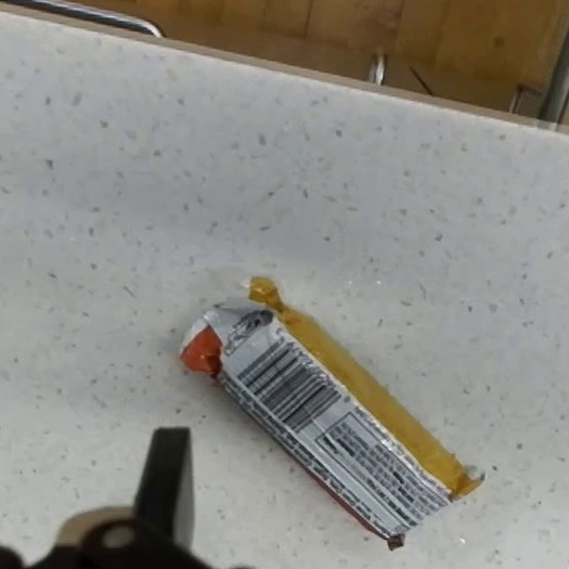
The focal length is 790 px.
A gripper closing on the wrapped bar at pixel (326,416) needs an opening of about 4.3 centimetres.
In real life, the wrapped bar at pixel (326,416) is about 11.5 centimetres long.
The distance from the camera to the wrapped bar at pixel (326,416) is 29.0 centimetres.
